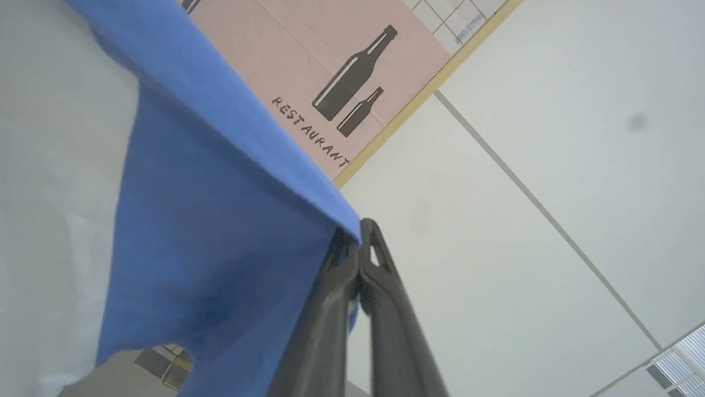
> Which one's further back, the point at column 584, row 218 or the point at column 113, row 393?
The point at column 584, row 218.
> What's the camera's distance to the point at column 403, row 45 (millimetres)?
524 mm.
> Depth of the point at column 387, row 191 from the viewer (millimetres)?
758 mm.
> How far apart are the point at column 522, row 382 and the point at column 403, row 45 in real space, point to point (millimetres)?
1090 mm.
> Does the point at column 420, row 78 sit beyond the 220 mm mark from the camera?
Yes.
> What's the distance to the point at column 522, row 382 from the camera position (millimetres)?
975 mm.
